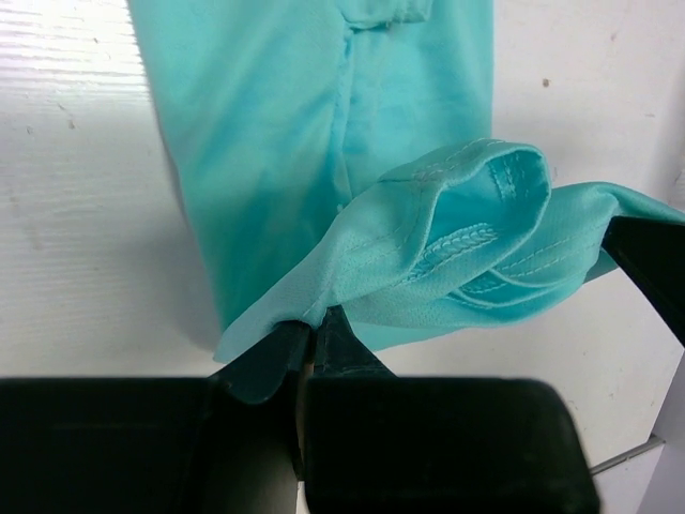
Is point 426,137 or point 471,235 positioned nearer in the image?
point 471,235

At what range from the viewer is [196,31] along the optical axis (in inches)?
8.00

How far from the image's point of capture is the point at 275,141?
228 millimetres

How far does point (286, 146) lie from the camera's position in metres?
0.230

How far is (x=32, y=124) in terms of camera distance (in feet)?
0.624

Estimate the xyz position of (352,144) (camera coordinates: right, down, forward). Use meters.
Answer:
(0.011, -0.071, 0.253)

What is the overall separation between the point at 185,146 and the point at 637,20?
358 millimetres

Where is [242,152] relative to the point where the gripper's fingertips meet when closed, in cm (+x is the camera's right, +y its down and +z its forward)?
(-4.4, -7.5, 7.5)

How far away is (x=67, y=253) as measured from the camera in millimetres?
215

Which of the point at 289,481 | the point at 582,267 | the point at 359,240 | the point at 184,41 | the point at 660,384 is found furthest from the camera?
the point at 660,384

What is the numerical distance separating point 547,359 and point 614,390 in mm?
177

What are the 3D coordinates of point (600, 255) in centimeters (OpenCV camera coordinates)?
(11.3, -0.2, 17.7)

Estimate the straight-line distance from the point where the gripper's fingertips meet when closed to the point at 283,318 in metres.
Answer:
0.032

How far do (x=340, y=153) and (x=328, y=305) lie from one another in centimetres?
14.5

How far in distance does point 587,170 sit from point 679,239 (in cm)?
23.1

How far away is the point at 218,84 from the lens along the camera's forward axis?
21.2cm

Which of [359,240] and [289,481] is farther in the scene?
[359,240]

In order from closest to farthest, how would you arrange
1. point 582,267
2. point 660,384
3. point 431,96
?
point 582,267, point 431,96, point 660,384

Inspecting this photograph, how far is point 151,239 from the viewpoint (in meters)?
0.230

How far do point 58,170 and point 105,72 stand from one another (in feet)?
0.171

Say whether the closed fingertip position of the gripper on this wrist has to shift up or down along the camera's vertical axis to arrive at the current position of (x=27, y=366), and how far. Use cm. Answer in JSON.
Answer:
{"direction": "down", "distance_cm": 4.1}

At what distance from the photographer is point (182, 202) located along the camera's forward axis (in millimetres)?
230

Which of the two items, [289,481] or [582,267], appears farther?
[582,267]

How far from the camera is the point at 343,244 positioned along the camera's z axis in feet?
0.421

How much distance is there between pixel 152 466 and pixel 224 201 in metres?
0.210

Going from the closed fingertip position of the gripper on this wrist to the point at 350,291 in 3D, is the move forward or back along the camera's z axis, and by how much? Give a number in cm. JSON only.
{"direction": "back", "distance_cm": 2.4}

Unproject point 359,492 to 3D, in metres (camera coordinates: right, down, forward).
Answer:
(0.002, 0.016, 0.029)
